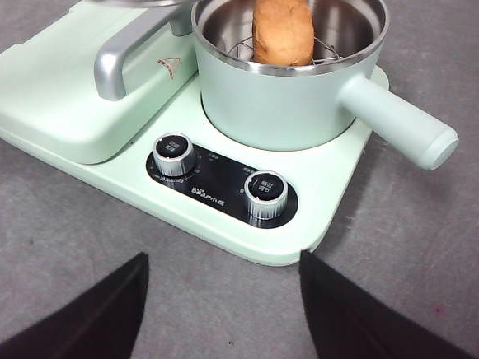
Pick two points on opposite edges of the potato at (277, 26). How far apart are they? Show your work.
Physical size ~ 5.0 cm
Endpoints: (252, 26), (312, 26)
Size in the image = 312 - 252 = 60 px
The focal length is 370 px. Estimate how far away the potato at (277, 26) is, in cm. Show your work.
Distance = focal length * physical size / size in the image = 370 * 5.0 / 60 = 30.8 cm
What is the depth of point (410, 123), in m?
0.248
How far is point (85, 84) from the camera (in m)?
0.337
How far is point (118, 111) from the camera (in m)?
0.316
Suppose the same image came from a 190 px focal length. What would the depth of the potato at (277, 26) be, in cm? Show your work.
Distance = focal length * physical size / size in the image = 190 * 5.0 / 60 = 15.8 cm
